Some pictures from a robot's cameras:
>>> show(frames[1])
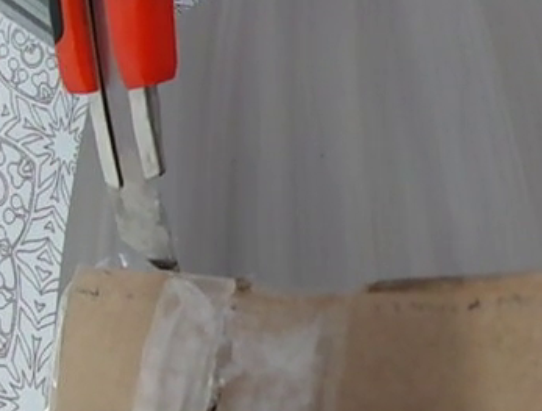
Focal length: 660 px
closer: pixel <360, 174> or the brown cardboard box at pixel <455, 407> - The brown cardboard box at pixel <455, 407>
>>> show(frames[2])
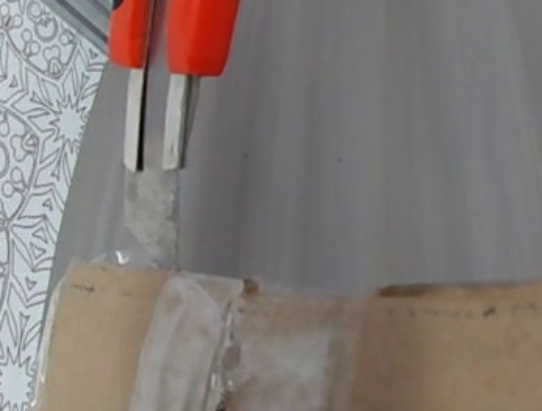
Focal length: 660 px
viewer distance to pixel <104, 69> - 65 centimetres
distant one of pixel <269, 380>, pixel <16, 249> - Pixel <16, 249>
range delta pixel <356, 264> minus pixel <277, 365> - 21 centimetres
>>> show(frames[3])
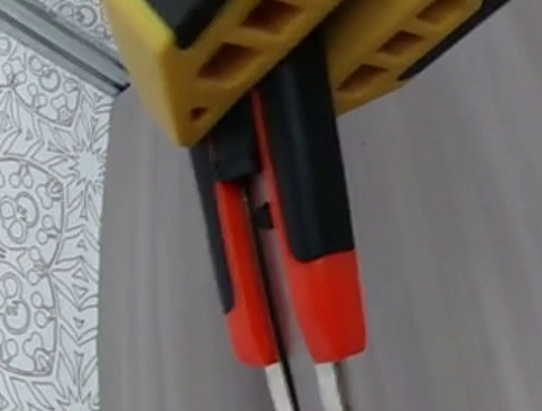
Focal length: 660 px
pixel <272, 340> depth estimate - 13 centimetres
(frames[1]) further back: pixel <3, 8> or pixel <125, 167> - Pixel <3, 8>
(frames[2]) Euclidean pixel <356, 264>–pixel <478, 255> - 6 centimetres
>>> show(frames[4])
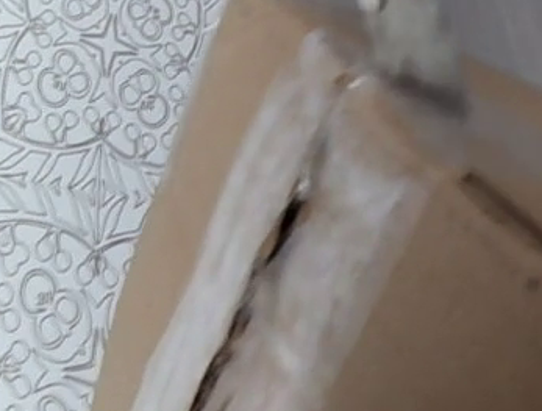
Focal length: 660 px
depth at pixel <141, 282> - 18 centimetres
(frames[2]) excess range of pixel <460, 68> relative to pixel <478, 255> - 5 centimetres
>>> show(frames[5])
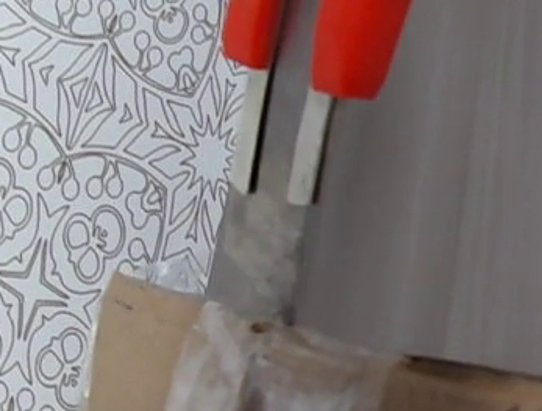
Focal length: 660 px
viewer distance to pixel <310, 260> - 36 centimetres
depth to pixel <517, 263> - 26 centimetres
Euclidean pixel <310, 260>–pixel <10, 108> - 20 centimetres
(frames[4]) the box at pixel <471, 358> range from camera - 8 centimetres
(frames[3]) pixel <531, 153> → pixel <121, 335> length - 34 centimetres
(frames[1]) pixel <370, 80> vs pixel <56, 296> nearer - Pixel <370, 80>
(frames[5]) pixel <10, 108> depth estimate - 37 centimetres
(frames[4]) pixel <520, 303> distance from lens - 8 centimetres
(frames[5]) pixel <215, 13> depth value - 47 centimetres
